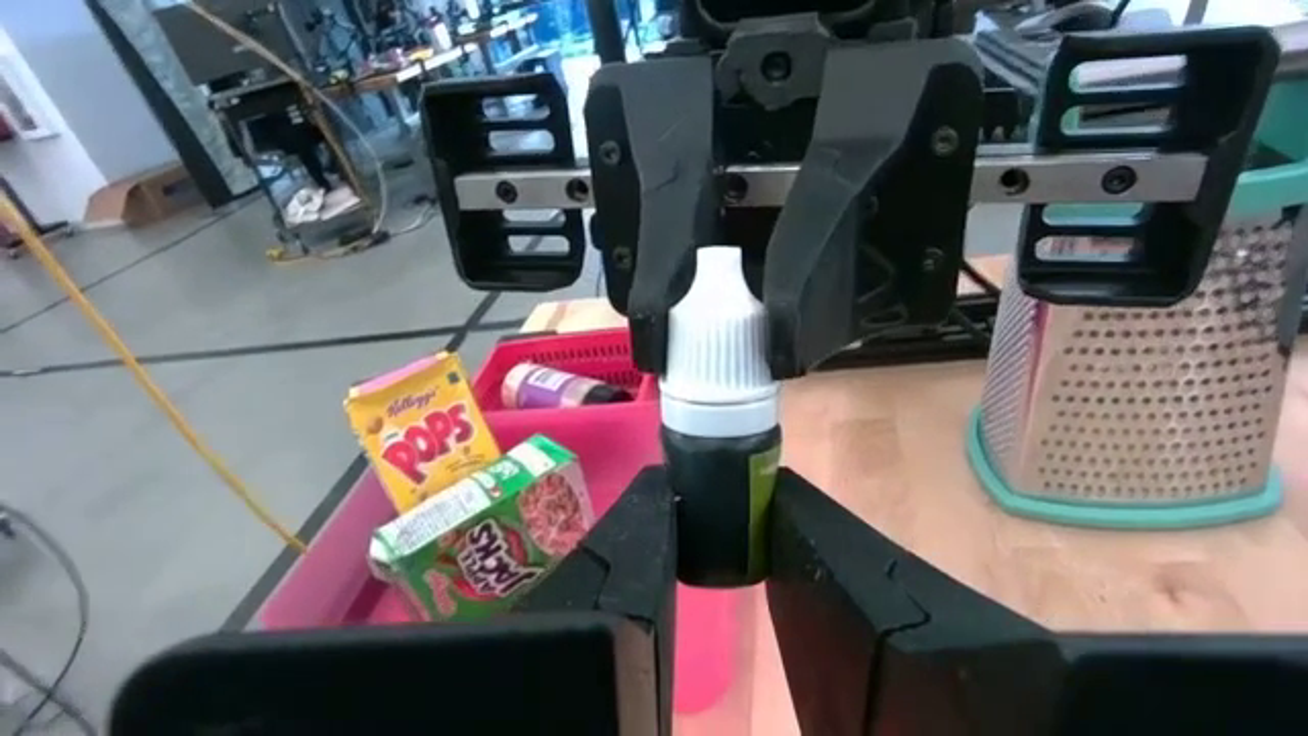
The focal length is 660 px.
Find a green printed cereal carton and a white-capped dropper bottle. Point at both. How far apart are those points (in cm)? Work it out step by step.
Green printed cereal carton: at (483, 538), depth ≈ 37.8 cm
White-capped dropper bottle: at (716, 385), depth ≈ 9.0 cm
Difference across the image ≈ 14.2 cm
Depth difference = 37.8 - 9.0 = 28.8 cm
Distance = √(difference across the image² + depth difference²) = √(14.2² + 28.8²) = 32.1 cm
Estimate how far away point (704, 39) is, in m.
0.164
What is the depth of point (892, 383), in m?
0.520
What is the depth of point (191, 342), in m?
3.227
